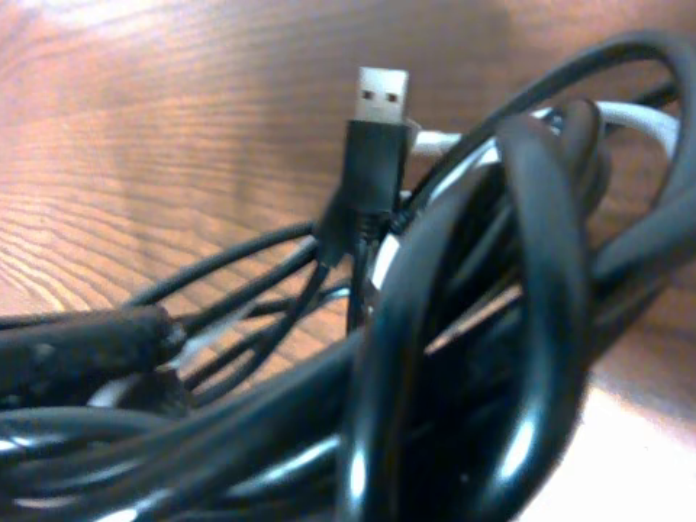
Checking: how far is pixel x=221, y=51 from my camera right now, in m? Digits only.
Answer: 0.231
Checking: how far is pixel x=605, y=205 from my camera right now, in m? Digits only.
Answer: 0.118
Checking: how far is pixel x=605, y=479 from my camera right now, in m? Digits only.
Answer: 0.116
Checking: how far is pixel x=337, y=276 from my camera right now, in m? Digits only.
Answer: 0.172
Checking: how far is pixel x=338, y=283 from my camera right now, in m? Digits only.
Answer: 0.172
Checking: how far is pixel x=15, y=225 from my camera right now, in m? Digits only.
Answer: 0.416
